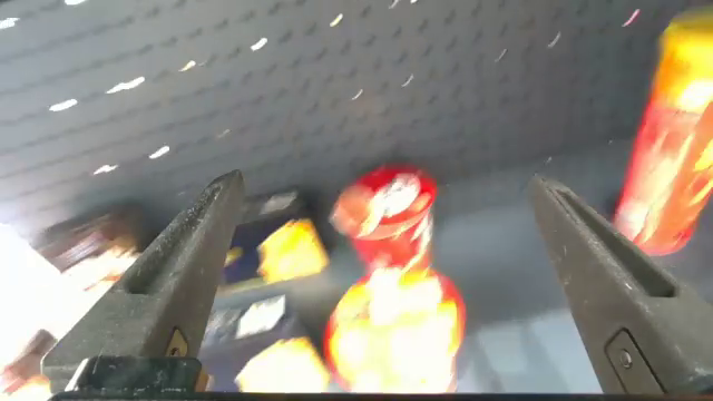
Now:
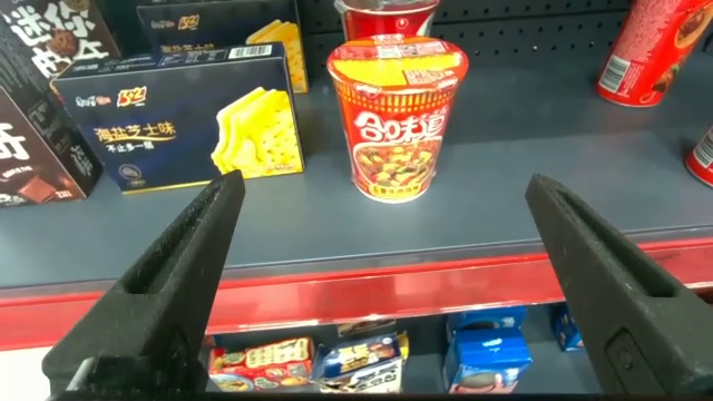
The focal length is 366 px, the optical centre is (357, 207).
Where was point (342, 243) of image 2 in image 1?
out of view
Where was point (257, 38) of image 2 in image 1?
[274, 236]
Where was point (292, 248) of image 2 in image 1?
out of view
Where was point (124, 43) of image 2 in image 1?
hidden
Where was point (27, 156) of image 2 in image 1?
out of view
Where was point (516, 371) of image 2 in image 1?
out of view
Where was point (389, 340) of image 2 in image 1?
out of view
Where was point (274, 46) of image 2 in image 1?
[283, 300]
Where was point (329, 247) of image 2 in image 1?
out of view
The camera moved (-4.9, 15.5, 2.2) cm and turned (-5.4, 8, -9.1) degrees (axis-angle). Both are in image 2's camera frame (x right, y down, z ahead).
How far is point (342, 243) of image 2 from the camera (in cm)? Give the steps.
In image 1: out of view, so can't triangulate
Depth by eye ≈ 27.2 cm
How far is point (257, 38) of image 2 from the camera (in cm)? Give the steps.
In image 1: (274, 236)
Lens distortion: small
Without the rotation = (274, 236) rotated by (5.4, -8, 9.1) degrees = (217, 184)
Parallax in y = 184 - 38 = 146 px
Pixels from centre = 184 - 207 = -23 px
Depth = (focal length · move down - pixels from centre · move ahead) / parallax = (366 · 15.5 - (-23) · 2.2) / 146 = (5673 - (-50.6)) / 146 = 5723.6 / 146 = 39.2 cm
